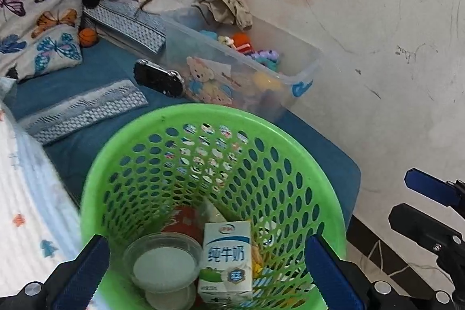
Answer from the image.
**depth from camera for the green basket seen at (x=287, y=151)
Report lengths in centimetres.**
approx. 29.7 centimetres

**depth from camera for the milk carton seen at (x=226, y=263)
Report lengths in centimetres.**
approx. 28.8 centimetres

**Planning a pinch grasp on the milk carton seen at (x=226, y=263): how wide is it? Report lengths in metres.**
approx. 0.063 metres

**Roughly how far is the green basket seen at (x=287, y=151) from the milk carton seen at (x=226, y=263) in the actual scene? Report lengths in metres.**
approx. 0.156 metres

